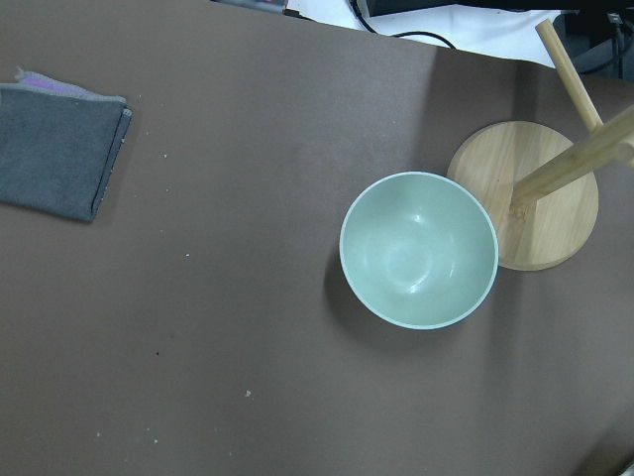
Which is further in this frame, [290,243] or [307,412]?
[290,243]

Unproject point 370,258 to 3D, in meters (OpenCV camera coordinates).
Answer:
(0.049, 0.020, 0.423)

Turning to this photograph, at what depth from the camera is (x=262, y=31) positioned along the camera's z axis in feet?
1.592

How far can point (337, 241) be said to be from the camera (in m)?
0.442

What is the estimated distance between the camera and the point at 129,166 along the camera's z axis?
0.449 meters

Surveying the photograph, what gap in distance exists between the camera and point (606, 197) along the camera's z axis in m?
0.463

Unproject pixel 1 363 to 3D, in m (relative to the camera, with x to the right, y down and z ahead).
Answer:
(-0.283, 0.114, 0.408)

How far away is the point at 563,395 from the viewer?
1.384ft

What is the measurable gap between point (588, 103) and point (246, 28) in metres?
0.339

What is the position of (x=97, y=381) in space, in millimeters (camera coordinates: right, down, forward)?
(-197, 129, 408)

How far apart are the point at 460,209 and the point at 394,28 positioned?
324 millimetres

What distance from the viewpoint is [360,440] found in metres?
0.407

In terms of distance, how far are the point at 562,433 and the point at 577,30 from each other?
510mm

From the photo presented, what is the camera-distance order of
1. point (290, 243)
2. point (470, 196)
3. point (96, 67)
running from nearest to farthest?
point (470, 196)
point (290, 243)
point (96, 67)

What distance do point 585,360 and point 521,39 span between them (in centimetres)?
42.4

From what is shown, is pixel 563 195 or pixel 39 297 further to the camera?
pixel 563 195

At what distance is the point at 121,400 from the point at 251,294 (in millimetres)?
146

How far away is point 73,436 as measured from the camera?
0.398m

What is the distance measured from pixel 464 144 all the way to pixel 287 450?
0.335 meters

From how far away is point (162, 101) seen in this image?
464mm

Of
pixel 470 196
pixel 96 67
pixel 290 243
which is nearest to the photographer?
pixel 470 196

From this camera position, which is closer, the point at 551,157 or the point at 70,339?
the point at 70,339

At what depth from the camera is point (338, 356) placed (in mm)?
421
